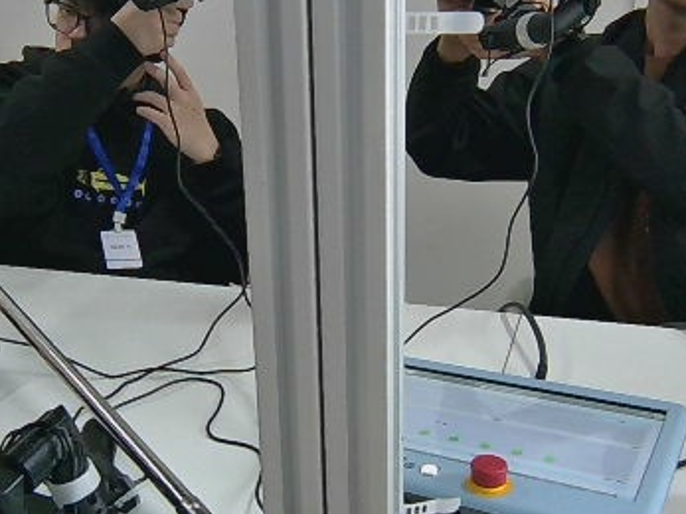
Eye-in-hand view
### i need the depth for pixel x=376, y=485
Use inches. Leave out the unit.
16.0

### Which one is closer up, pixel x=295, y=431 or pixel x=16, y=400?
pixel x=295, y=431

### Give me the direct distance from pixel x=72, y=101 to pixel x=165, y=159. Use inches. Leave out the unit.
9.1

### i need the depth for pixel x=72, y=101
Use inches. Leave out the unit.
49.6

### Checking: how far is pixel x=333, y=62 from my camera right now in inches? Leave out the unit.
13.7

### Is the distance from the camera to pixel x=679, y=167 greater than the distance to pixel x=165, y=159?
nope

